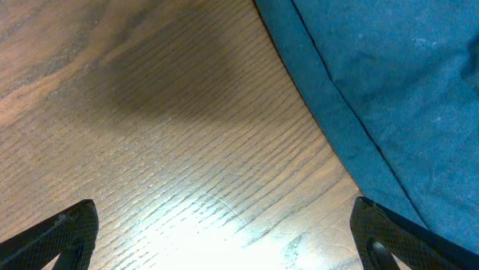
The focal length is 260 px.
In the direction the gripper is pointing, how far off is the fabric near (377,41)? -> approx. 0.118 meters
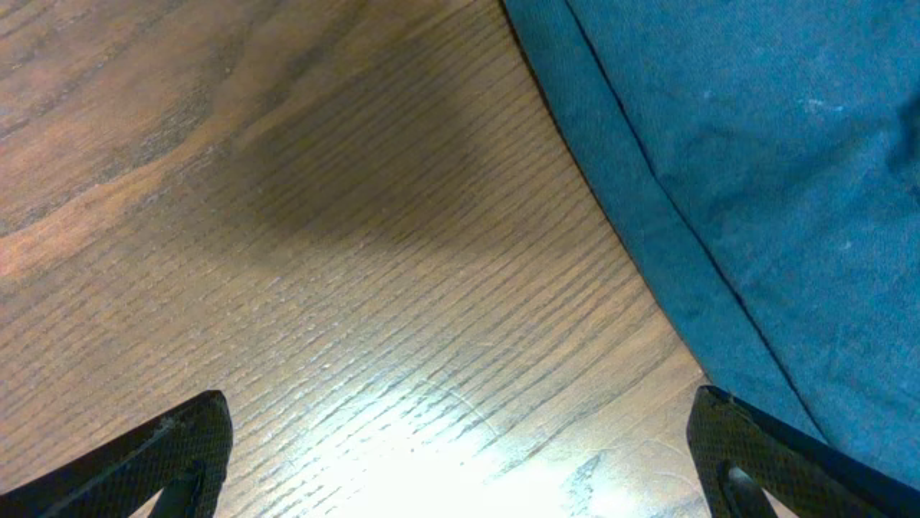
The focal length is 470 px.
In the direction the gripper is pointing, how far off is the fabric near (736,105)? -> approx. 0.118 meters
